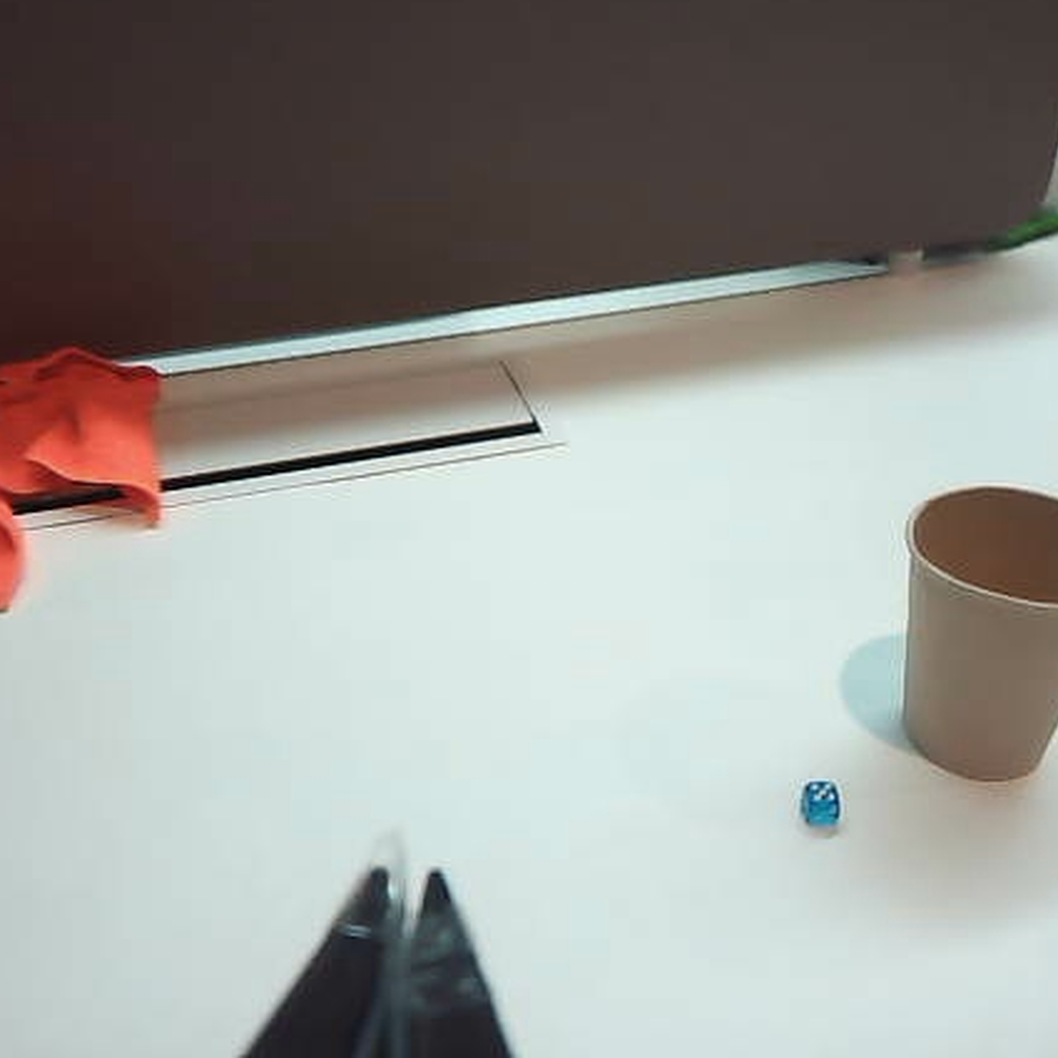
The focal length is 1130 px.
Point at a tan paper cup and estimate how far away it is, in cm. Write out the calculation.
Position in the image: (1024, 573)
Edges: (1018, 776), (1022, 492)
Size in the image = √((1022 - 1018)² + (776 - 492)²) = 284 px
Real size ≈ 10.6 cm
Distance from the camera = focal length · real size / size in the image = 1130 · 10.6 / 284 = 42.2 cm
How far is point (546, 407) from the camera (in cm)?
67.6
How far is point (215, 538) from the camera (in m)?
0.574
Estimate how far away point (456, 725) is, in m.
0.460
